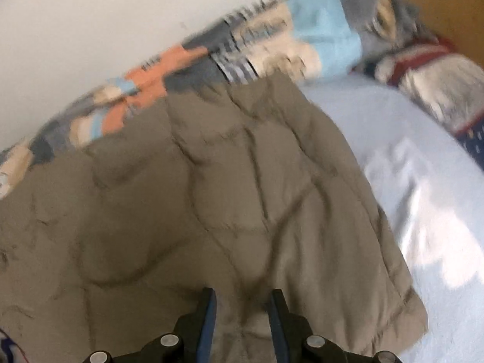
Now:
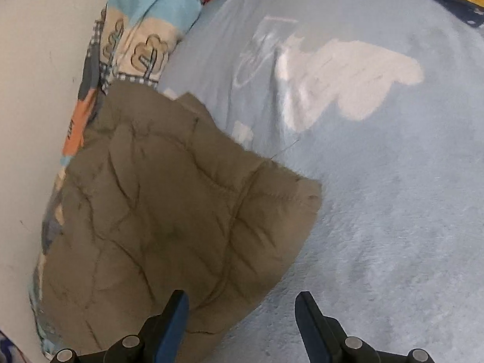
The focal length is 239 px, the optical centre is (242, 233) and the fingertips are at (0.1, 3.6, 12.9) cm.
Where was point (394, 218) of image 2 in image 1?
out of view
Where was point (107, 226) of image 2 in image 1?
[220, 219]
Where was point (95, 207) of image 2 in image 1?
[205, 180]
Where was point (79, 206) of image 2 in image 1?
[172, 158]
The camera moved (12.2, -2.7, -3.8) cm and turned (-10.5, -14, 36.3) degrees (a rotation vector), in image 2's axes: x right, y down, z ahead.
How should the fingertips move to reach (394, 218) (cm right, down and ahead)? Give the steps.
Match in image 1: out of view, so can't triangulate
Depth by eye ≈ 11.7 cm
Right of the camera ≈ 8.7 cm
Down from the camera ≈ -0.9 cm
Offset = (right, down, depth) − fingertips = (8.7, -0.9, 11.7) − (0.1, 3.6, 12.9) = (8.6, -4.5, -1.2) cm
Between the fingers? no
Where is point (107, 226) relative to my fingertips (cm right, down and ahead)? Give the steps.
Match in image 1: (220, 219)
Lens distortion: too large to triangulate
Depth by eye ≈ 18.0 cm
Right of the camera ≈ -11.5 cm
Down from the camera ≈ -0.6 cm
Offset = (right, down, depth) − fingertips = (-11.5, -0.6, 18.0) − (0.1, 3.6, 12.9) = (-11.6, -4.2, 5.1) cm
Between the fingers? no
